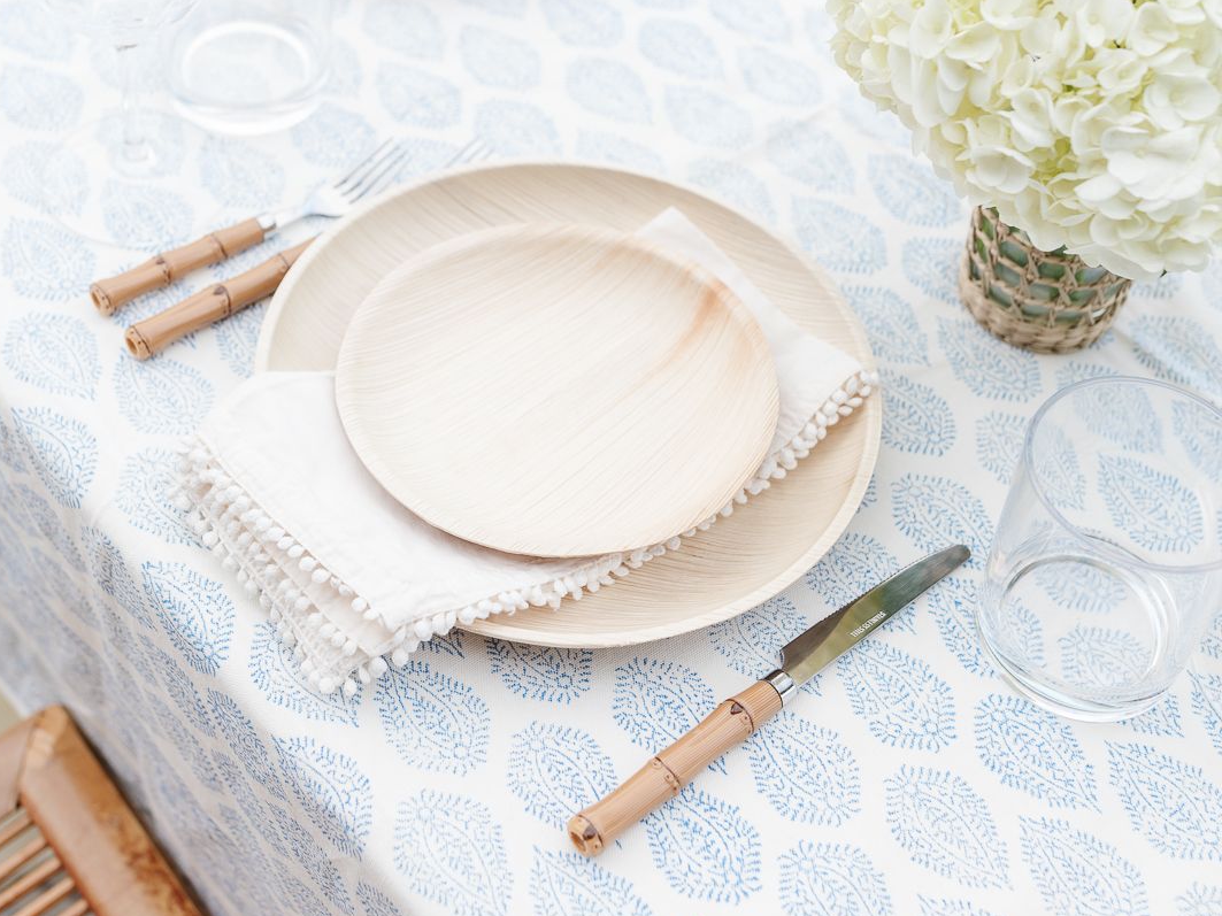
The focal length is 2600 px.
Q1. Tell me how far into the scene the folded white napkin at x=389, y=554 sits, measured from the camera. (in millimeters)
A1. around 948 mm

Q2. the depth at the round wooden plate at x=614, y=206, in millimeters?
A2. around 1091 mm

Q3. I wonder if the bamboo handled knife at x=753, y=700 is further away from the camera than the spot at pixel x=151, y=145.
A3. nope

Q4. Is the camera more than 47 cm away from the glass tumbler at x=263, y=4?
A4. yep

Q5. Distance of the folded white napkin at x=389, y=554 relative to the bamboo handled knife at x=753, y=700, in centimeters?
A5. around 14.2 cm

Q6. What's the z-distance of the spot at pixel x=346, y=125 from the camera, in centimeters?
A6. around 113.5 cm

